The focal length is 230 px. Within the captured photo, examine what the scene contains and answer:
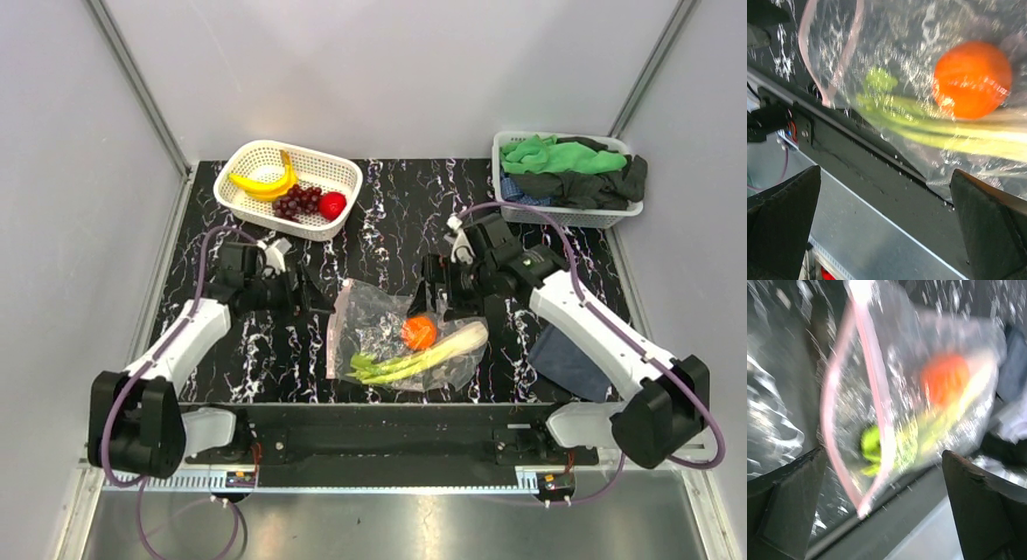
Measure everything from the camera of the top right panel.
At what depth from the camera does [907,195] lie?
39.2 centimetres

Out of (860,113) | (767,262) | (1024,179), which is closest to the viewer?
(767,262)

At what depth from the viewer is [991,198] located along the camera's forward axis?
0.308 feet

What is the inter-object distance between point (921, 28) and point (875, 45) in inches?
2.90

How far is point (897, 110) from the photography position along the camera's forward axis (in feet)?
1.088

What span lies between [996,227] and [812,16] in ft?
1.311

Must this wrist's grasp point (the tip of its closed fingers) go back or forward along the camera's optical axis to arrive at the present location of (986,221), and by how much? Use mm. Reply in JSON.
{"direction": "back", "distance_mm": 53}

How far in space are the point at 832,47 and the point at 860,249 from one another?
1.546 ft

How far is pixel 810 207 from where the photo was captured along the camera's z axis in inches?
5.11

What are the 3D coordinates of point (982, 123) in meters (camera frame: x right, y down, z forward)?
(0.100, -0.017, 0.238)

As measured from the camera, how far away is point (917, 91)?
1.012 feet

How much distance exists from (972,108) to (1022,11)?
0.099 m

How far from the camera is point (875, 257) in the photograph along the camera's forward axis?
0.540 meters

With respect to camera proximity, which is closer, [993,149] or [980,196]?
[980,196]

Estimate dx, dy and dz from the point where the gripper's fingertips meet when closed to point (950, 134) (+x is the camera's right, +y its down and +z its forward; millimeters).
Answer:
(77, -28, 119)

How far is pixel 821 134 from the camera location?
47.5 cm

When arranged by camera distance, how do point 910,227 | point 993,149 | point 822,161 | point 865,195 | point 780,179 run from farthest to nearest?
point 780,179 > point 822,161 > point 865,195 > point 910,227 > point 993,149

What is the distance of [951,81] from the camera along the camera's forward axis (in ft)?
0.715

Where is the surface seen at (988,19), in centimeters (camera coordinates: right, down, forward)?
(10.2, -12.2, 23.0)

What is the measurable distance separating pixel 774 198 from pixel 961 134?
8.35 inches

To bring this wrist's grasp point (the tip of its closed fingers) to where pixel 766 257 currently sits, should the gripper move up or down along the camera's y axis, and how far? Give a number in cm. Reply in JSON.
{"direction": "down", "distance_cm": 2.2}

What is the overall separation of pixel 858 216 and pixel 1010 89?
1.315ft

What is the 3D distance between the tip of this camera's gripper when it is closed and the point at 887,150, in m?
0.236

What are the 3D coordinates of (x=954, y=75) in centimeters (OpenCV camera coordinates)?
(6.3, -6.1, 21.4)

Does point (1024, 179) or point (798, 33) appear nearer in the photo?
point (1024, 179)

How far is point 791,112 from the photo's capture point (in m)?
0.498

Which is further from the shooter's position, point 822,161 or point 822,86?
point 822,161
